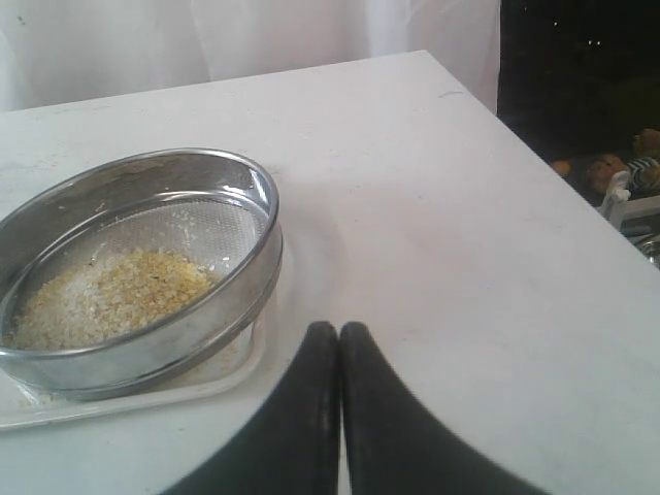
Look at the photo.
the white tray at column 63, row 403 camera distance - 11.7 in
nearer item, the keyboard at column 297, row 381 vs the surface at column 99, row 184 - Can't see any keyboard
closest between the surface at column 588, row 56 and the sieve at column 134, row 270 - The sieve at column 134, row 270
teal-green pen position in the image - No teal-green pen in this image
